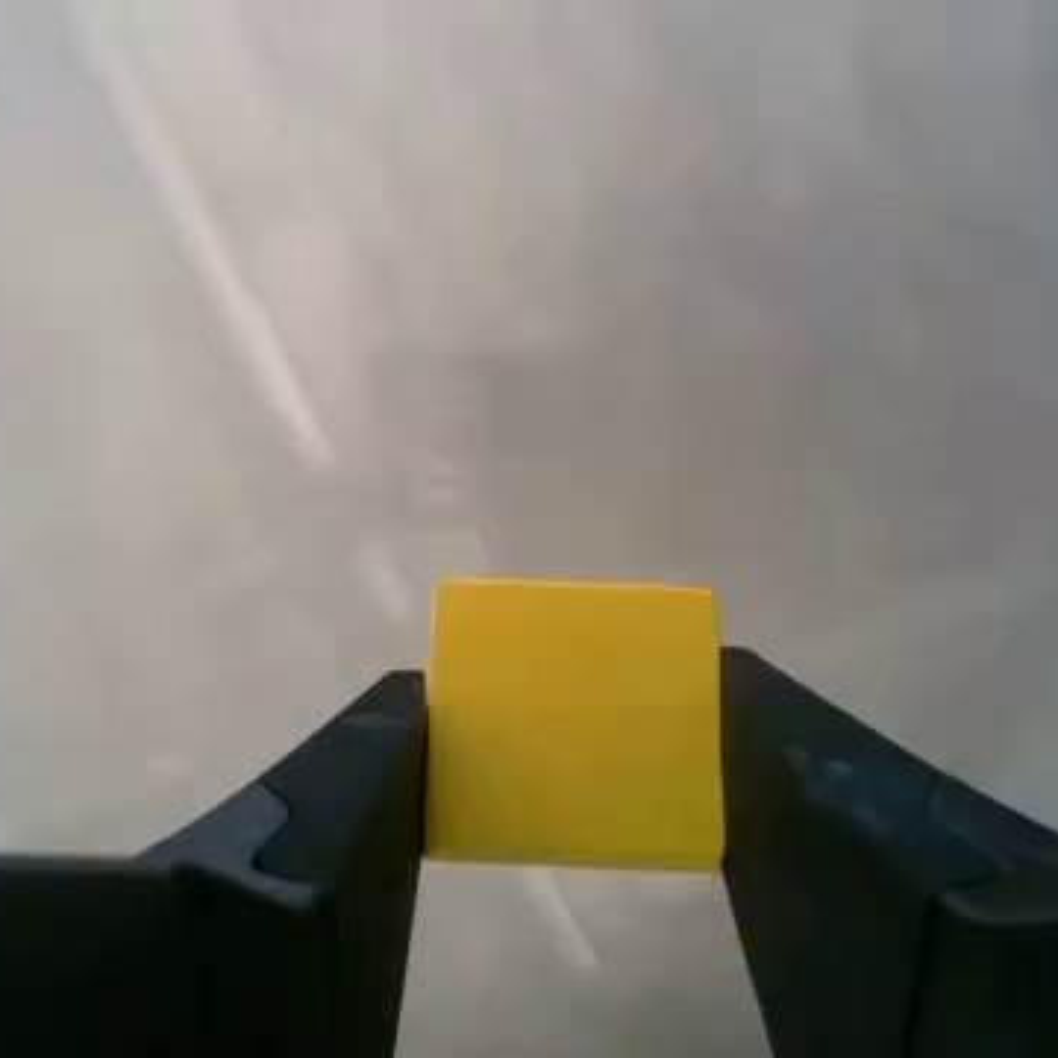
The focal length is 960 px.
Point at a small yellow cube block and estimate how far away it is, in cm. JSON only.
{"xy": [574, 724], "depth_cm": 9.2}
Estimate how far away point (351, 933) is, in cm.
6.5
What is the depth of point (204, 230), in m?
0.152
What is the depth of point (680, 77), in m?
0.133
